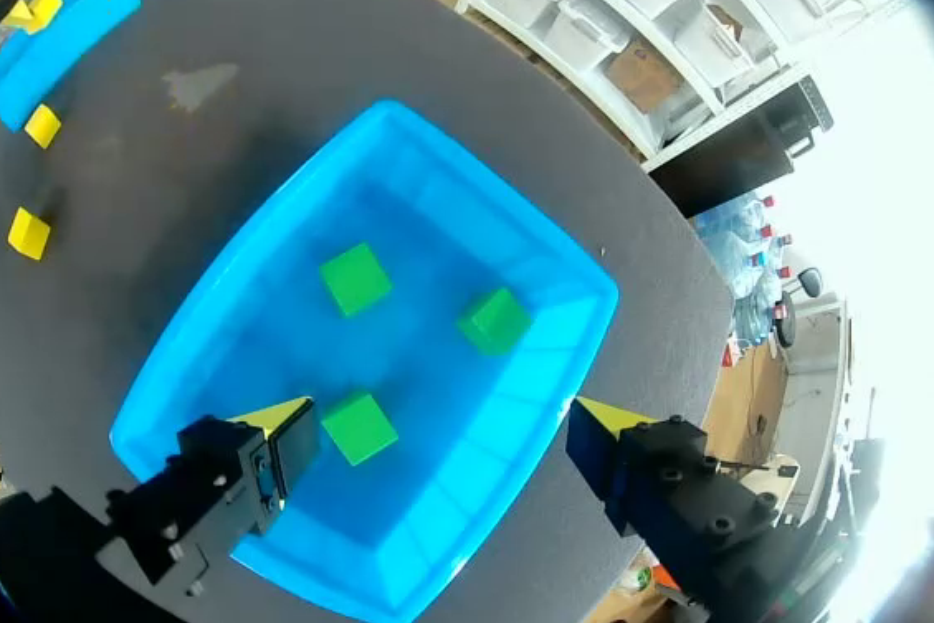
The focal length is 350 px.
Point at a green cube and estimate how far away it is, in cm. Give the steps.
Location: (354, 276)
Edges: (342, 255), (370, 304)
Apparent size = √((370 - 342)² + (304 - 255)²) = 56 px
Physical size ≈ 2.9 cm
Distance from the camera = focal length · physical size / apparent size = 350 · 2.9 / 56 = 18.1 cm
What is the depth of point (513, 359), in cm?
21.6
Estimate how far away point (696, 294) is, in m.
0.307
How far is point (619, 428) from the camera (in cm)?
7.8
